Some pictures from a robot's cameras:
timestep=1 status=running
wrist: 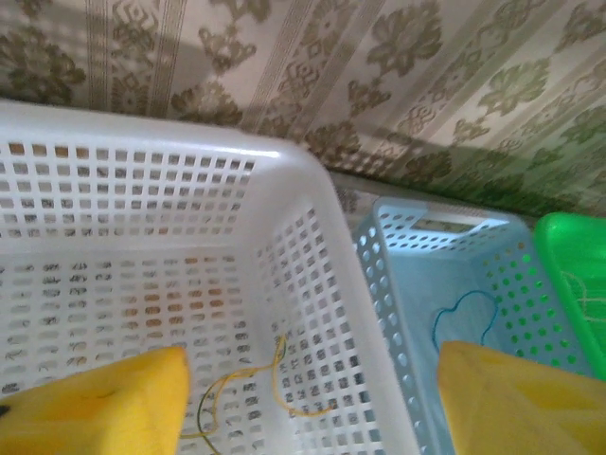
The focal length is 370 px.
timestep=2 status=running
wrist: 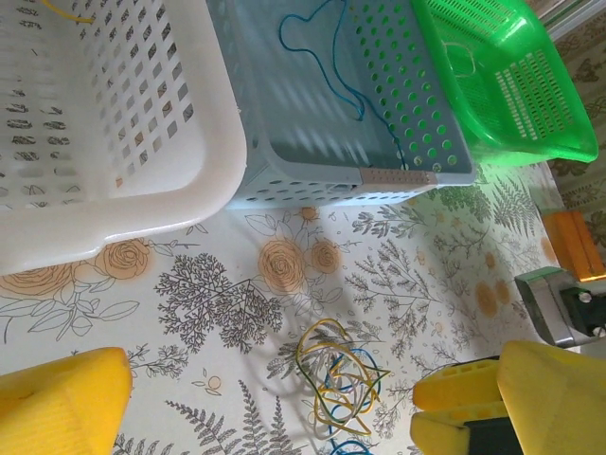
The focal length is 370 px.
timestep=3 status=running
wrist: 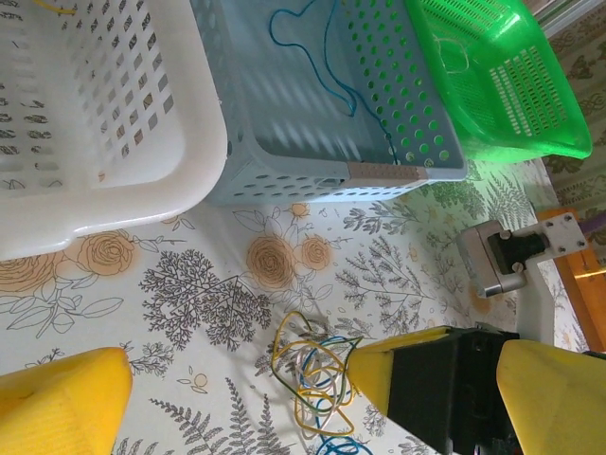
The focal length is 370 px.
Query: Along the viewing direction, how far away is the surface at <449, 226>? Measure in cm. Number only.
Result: 41.4
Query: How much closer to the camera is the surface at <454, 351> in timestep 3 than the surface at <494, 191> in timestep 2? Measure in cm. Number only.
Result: 31.9
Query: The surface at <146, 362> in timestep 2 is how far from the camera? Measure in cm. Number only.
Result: 19.9
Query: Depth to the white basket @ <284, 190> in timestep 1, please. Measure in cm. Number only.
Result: 27.5
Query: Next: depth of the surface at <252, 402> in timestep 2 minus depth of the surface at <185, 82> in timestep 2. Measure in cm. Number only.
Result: 6.7
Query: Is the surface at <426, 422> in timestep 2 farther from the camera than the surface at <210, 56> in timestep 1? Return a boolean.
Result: false
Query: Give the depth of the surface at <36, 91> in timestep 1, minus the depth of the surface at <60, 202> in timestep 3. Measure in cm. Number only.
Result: 22.4
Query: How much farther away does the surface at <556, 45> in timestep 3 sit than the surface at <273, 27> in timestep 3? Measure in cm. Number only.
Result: 35.7
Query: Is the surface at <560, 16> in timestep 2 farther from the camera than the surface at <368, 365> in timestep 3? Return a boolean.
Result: true
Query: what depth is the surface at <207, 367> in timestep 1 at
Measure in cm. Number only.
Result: 27.0
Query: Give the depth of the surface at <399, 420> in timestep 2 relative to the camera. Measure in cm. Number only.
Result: 28.3
